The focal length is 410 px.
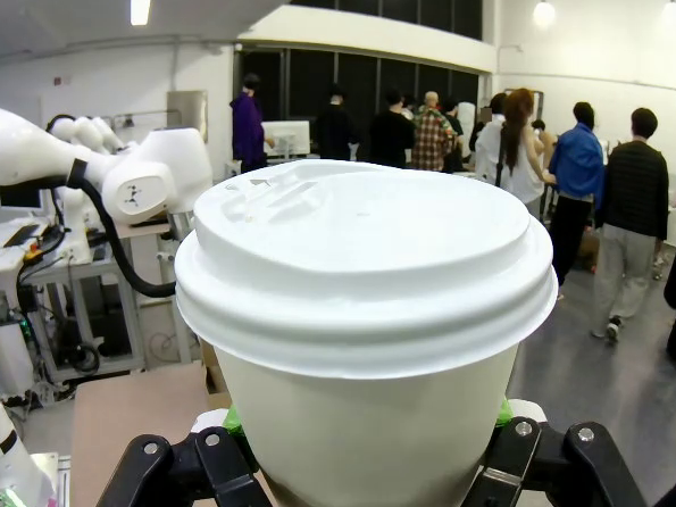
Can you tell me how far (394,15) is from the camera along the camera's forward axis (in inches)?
250.50

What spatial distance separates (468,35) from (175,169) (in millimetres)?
8181

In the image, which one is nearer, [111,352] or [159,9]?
[111,352]

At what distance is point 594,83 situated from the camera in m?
5.369

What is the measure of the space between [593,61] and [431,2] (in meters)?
3.111

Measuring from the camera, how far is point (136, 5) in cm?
329.6

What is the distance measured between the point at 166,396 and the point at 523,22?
8.172 meters

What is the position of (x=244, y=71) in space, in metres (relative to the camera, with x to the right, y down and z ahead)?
(-1.482, -2.894, 6.025)

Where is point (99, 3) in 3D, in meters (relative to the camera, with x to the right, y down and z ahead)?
(-2.269, -2.377, 2.939)

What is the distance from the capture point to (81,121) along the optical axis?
1.697 metres

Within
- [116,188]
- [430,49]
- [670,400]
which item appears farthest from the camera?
[430,49]

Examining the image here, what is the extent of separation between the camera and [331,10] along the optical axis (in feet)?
19.479

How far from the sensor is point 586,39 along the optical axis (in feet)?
17.216

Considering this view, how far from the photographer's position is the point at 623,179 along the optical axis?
2.354 m

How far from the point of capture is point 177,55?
5.517 metres

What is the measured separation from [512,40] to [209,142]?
5.871m

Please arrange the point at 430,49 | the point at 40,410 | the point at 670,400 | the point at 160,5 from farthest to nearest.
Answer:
the point at 430,49 > the point at 160,5 > the point at 670,400 > the point at 40,410

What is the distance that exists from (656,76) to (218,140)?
6.811 metres

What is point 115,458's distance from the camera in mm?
601

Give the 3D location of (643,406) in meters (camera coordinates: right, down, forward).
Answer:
(1.818, 0.900, 1.856)

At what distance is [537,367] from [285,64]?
5.807 m

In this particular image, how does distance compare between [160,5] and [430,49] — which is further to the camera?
[430,49]

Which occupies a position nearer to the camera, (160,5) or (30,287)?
(30,287)
